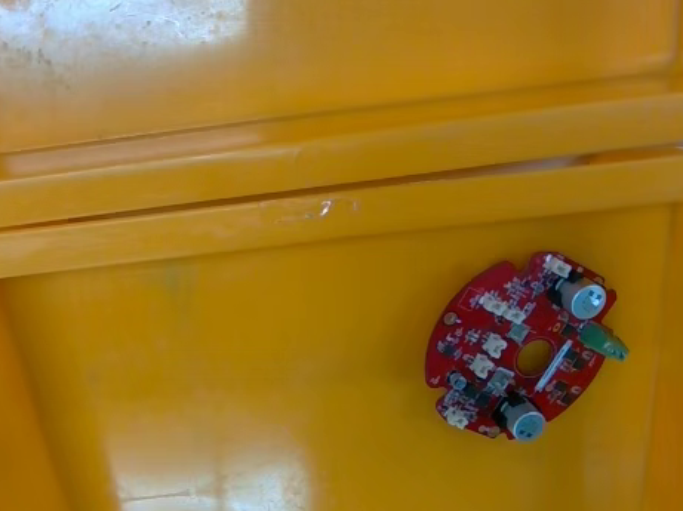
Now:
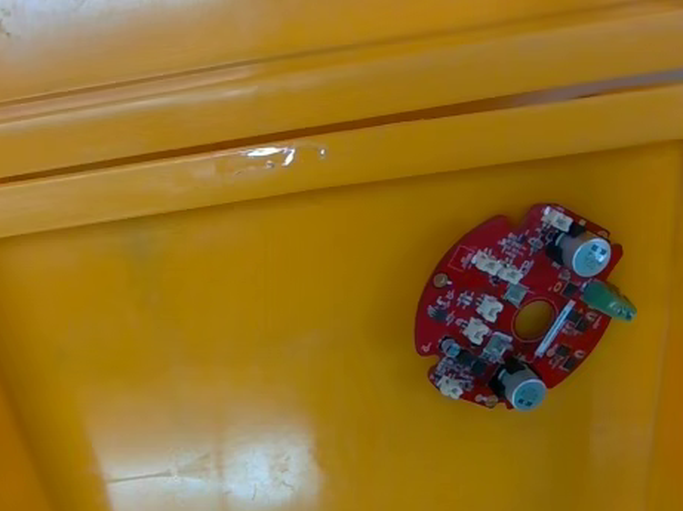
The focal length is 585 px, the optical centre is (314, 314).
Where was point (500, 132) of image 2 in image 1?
[510, 192]
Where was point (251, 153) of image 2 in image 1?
[292, 204]
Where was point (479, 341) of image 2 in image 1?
[484, 375]
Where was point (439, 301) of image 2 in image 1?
[448, 337]
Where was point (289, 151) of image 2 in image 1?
[326, 204]
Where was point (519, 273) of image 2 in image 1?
[522, 314]
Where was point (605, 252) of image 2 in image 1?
[600, 297]
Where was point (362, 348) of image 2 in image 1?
[374, 379]
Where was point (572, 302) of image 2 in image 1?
[570, 342]
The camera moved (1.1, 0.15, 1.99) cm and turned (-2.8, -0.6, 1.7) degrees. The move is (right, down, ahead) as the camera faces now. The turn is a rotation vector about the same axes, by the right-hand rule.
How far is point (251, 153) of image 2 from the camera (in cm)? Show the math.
Match in image 1: (292, 204)
Lens distortion: small
Without the rotation = (292, 204) rotated by (2.8, 0.6, -1.7) degrees = (294, 175)
Parallax in x = 294 - 251 = 43 px
Pixels from centre = 294 - 314 = -20 px
Depth = (focal length * move right - pixels from centre * move ahead) / parallax = (585 * 1.1 - (-20) * 1.99) / 43 = (643.5 - (-39.8)) / 43 = 683.3 / 43 = 15.9 cm
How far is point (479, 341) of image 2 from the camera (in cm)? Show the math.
Match in image 1: (484, 375)
Lens distortion: small
Without the rotation = (484, 375) rotated by (2.8, 0.6, -1.7) degrees = (491, 341)
Parallax in x = 491 - 479 = 12 px
Pixels from centre = 491 - 314 = 177 px
Depth = (focal length * move right - pixels from centre * move ahead) / parallax = (585 * 1.1 - 177 * 1.99) / 12 = (643.5 - 352.23) / 12 = 291.27 / 12 = 24.3 cm
